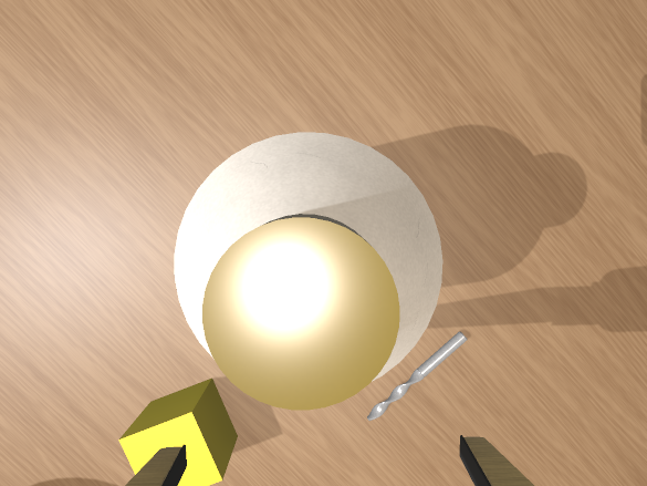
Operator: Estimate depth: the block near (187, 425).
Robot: 17 cm
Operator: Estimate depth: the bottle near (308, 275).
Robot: 6 cm
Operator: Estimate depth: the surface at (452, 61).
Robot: 19 cm
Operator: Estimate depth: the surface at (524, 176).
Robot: 20 cm
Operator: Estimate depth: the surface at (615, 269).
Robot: 20 cm
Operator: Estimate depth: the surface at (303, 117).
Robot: 19 cm
